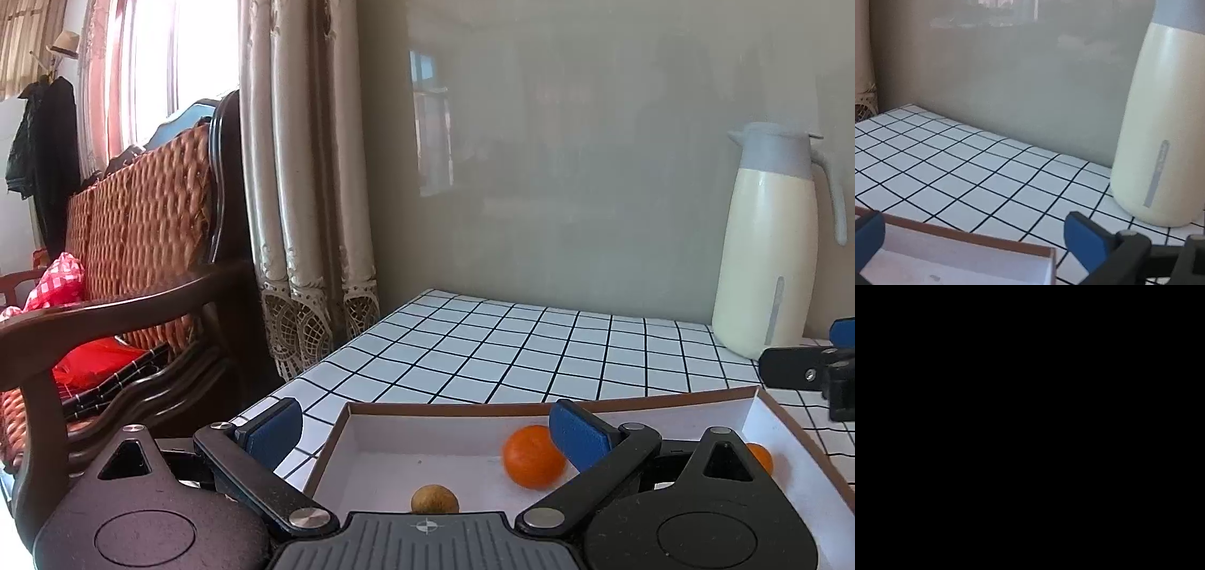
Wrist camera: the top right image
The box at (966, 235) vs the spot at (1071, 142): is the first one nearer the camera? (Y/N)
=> Y.
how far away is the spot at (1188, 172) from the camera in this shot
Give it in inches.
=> 12.8 inches.
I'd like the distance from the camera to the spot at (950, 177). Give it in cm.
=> 41.6 centimeters.
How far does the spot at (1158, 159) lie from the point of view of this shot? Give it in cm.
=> 32.9 centimeters.
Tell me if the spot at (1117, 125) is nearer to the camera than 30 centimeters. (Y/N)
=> N.
